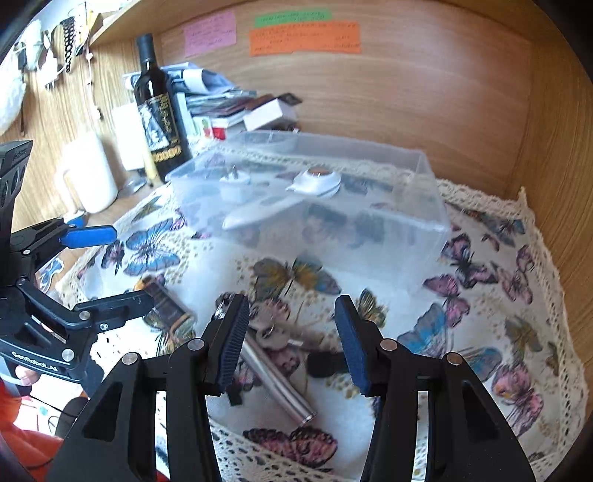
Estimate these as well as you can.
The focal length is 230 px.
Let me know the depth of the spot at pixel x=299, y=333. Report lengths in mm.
160

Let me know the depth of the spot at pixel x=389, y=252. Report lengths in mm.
163

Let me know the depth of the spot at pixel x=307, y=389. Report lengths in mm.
129

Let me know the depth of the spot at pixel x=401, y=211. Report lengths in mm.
264

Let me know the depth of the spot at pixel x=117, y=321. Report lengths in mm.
95

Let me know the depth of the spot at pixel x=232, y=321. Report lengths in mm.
88

